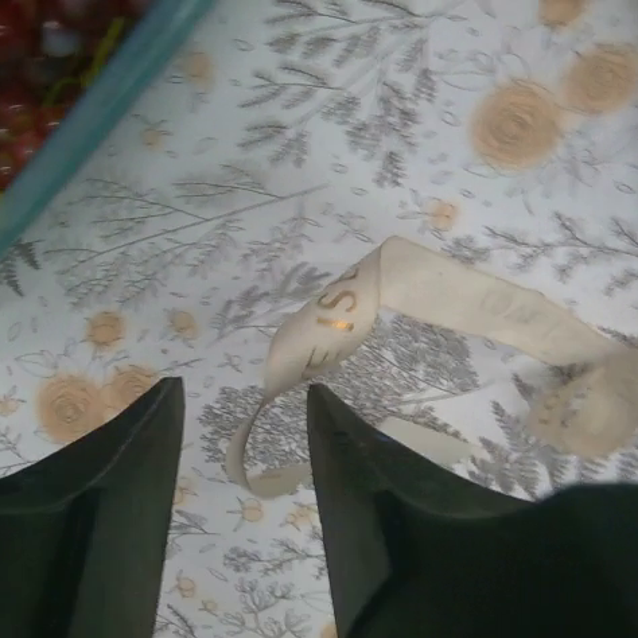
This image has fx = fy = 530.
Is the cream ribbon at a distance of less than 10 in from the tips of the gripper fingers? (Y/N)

Y

